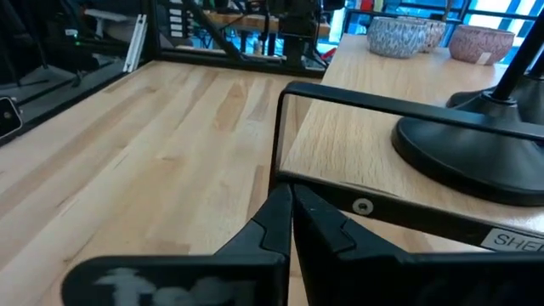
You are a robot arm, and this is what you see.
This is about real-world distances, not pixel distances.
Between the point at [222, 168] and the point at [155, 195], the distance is 3.3 in.
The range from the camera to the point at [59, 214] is 10.3 in.
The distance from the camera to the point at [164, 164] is 13.5 in.
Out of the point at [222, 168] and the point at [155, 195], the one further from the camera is the point at [222, 168].
